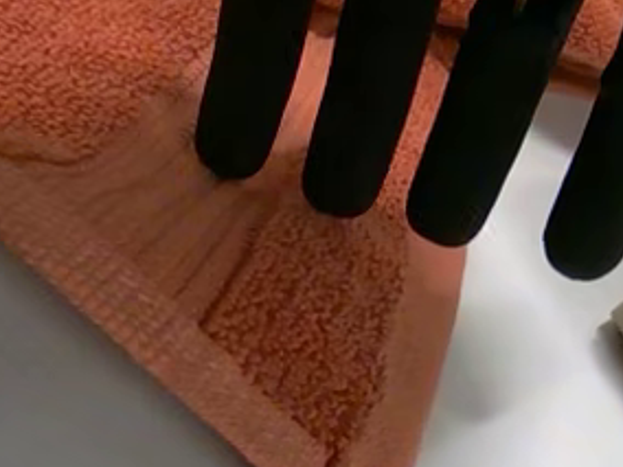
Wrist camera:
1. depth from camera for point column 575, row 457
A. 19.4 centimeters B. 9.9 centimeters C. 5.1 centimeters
A
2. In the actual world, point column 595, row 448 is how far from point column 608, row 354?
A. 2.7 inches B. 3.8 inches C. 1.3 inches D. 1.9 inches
C
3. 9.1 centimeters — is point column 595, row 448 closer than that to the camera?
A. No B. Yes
A
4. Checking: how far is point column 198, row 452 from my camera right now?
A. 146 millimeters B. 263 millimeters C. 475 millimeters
A
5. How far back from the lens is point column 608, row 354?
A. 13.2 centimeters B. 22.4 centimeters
B
